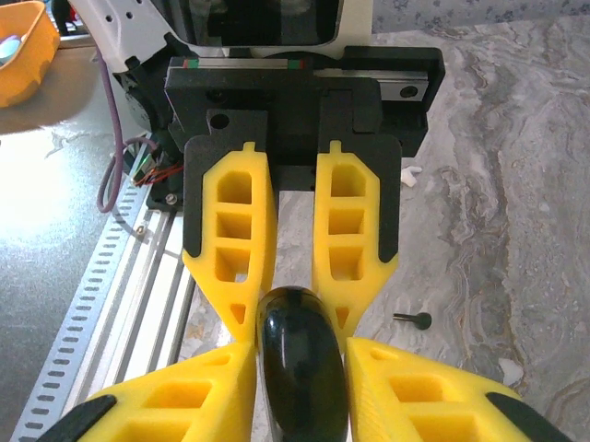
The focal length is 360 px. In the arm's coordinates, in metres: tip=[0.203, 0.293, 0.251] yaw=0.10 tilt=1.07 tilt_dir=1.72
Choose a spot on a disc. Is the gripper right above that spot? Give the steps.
Disc: at (300, 368)
Where the gripper would land: (300, 357)
Gap right in the picture ≈ 0.001 m
Gap up in the picture ≈ -0.006 m
Picture right, in the arm's axes = (cos(yaw), sin(yaw)) = (cos(0.10), sin(0.10)) = (0.995, 0.100)
Picture up, in the arm's axes = (-sin(yaw), cos(yaw)) = (-0.100, 0.995)
Move = gap right · picture right + gap up · picture up = 0.001 · (0.995, 0.100) + (-0.006) · (-0.100, 0.995) = (0.002, -0.006) m
New position = tip + move = (0.203, 0.293) + (0.002, -0.006) = (0.205, 0.287) m
Length of the move = √(0.002² + (-0.006)²) = 0.006 m
Lined up (within 0.02 m)? 0.006 < 0.02, so yes
